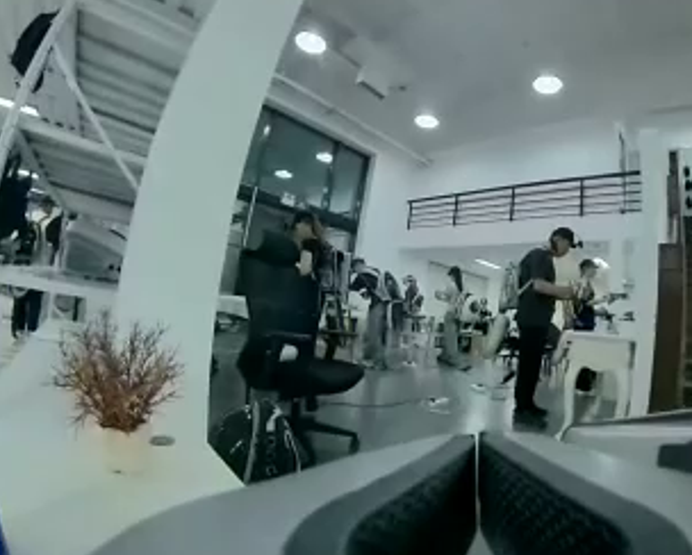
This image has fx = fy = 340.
Looking from the camera, how much further away is pixel [347, 51] than pixel [649, 283]? Answer in metres. Leave out the unit.

4.39

Looking from the camera, how much further away is pixel [433, 185] than pixel [165, 246]? Answer in metres. Leave out the unit.

6.96

Looking from the camera, how much further away is pixel [481, 228] than pixel [392, 3]? Answer in metres. Leave out the unit.

1.72

depth from camera for pixel [463, 121]
Answer in metres. Leave out the unit.

7.32

